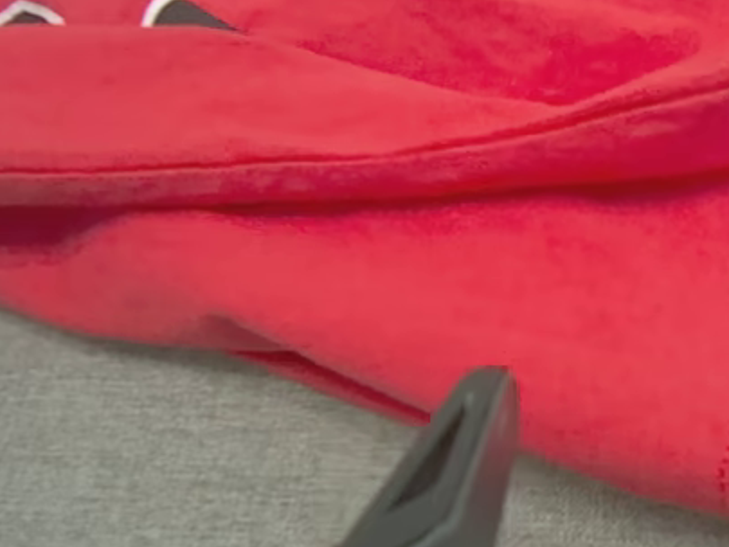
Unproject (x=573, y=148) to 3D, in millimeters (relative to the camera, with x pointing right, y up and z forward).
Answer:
(38, 24, 166)

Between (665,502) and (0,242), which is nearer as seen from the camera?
(665,502)

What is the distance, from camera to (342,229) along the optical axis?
0.597 feet

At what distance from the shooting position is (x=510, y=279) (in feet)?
0.537

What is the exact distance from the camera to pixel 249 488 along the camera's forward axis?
0.176 m

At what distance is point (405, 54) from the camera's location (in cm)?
20.9

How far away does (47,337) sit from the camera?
0.216m

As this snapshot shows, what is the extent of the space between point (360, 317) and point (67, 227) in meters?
0.069

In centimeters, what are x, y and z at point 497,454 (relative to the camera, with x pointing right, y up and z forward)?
(1.4, -2.0, 9.6)

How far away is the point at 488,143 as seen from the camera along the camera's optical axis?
6.73 inches

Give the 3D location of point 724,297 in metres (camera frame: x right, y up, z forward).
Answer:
(0.061, -0.004, 0.147)

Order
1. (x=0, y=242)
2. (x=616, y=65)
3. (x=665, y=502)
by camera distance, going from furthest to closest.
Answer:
1. (x=0, y=242)
2. (x=616, y=65)
3. (x=665, y=502)

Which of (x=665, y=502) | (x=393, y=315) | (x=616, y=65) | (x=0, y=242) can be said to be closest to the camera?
(x=665, y=502)

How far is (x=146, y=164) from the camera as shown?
18.9cm

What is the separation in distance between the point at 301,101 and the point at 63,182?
4.6 cm

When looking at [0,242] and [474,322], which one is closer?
[474,322]

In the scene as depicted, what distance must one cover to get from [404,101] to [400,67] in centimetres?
2.5

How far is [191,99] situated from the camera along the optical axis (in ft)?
0.646

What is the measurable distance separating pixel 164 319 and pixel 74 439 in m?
0.031

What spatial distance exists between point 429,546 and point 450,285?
90 mm

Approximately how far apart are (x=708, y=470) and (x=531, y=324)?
41 mm

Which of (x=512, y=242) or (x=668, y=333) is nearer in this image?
(x=668, y=333)

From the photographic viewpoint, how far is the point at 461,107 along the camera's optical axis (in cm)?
18.2
